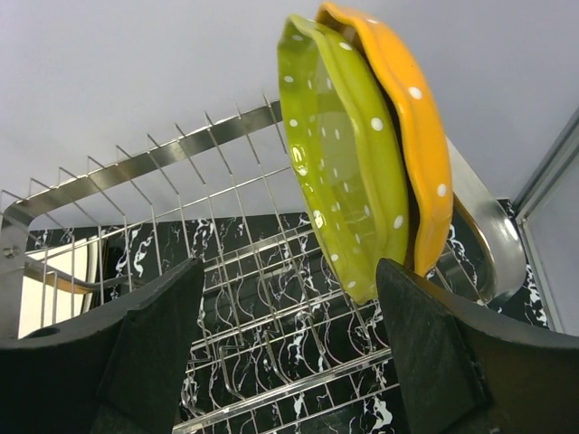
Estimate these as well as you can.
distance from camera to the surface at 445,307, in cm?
9.0 cm
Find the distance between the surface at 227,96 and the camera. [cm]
45.3 cm
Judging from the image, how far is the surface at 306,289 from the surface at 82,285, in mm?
351 mm
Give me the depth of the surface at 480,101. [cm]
45.3 cm
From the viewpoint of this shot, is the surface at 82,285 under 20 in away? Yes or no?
yes
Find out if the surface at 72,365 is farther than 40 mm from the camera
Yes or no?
yes
